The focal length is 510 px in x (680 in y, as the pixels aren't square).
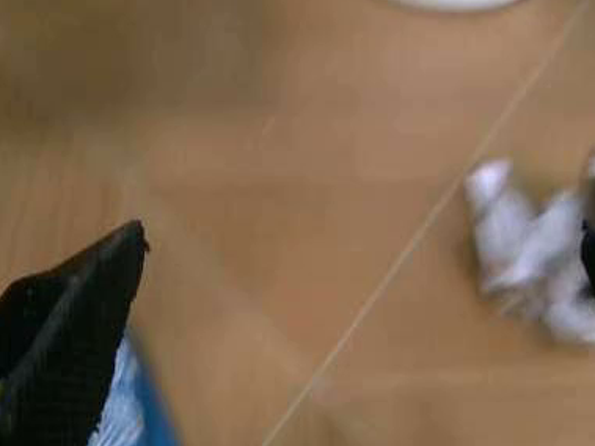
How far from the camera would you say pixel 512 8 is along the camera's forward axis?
1.756 ft

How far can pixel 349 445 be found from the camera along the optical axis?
0.312 m

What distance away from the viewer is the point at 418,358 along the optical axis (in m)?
0.341

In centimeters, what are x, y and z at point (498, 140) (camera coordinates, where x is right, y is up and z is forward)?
(17.7, 5.4, 44.1)

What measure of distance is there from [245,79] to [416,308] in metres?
0.224

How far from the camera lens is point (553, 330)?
13.53 inches

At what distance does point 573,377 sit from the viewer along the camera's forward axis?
337 millimetres

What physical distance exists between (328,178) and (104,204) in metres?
0.178

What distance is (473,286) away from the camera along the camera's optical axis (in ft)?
1.212

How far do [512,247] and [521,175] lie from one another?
0.088m

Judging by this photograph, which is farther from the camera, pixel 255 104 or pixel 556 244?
pixel 255 104

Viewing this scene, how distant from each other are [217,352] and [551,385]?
0.741ft

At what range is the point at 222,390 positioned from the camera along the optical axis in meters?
0.328

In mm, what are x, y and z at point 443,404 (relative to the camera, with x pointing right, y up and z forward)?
(95, -89, 326)

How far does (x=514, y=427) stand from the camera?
32.0cm

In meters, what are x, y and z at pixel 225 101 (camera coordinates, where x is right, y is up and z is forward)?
(-0.064, 0.081, 0.453)

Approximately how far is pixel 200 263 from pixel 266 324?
0.062 m

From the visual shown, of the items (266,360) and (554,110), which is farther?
(554,110)

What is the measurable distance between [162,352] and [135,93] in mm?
198

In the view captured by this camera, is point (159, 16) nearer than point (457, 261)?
No

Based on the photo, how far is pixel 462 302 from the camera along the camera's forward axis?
363mm
